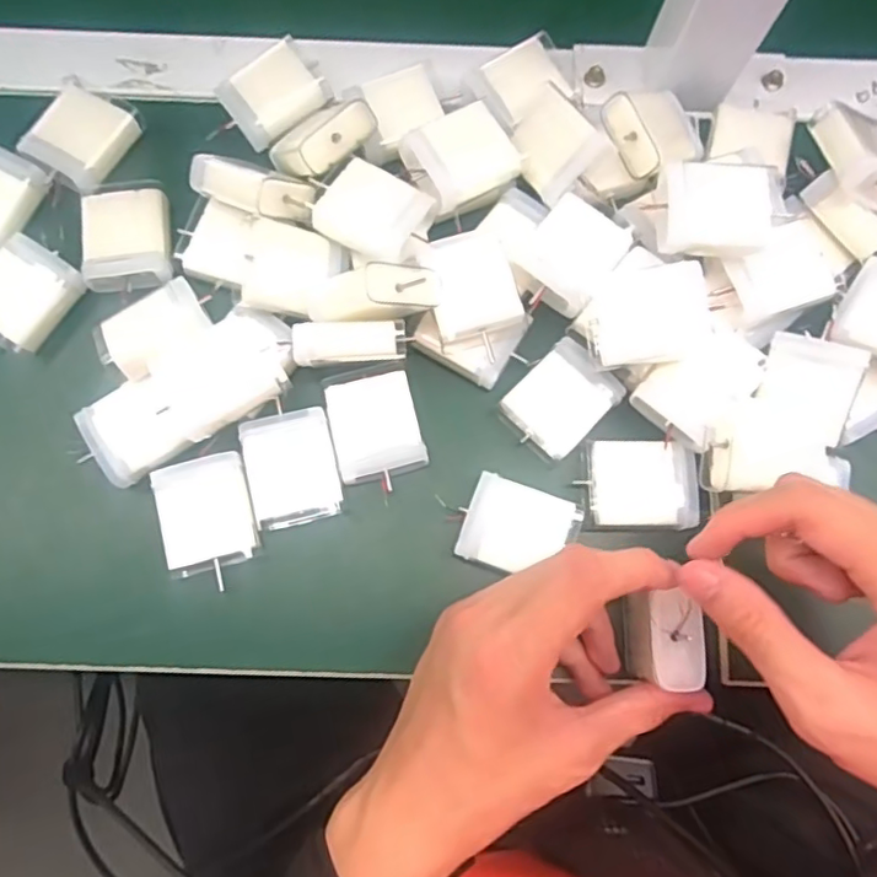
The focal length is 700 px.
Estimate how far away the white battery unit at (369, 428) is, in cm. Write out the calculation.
Endpoints: (362, 370), (392, 492)
True size: about 6.0 cm
Apparent size = sqrt((392 - 362)^2 + (492 - 370)^2) = 126 px
Distance from the camera = focal length * true size / apparent size = 700 * 6.0 / 126 = 33.3 cm
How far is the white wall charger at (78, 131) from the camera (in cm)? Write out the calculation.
Endpoints: (110, 101), (53, 170)
True size: about 4.7 cm
Apparent size = sqrt((110 - 53)^2 + (170 - 101)^2) = 89 px
Distance from the camera = focal length * true size / apparent size = 700 * 4.7 / 89 = 37.0 cm
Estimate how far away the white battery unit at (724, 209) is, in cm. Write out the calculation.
Endpoints: (666, 209), (774, 209)
True size: about 4.9 cm
Apparent size = 774 - 666 = 108 px
Distance from the camera = focal length * true size / apparent size = 700 * 4.9 / 108 = 31.8 cm
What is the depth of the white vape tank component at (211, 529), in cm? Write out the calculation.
Endpoints: (192, 459), (221, 592)
True size: about 6.3 cm
Apparent size = sqrt((221 - 192)^2 + (592 - 459)^2) = 136 px
Distance from the camera = focal length * true size / apparent size = 700 * 6.3 / 136 = 32.4 cm
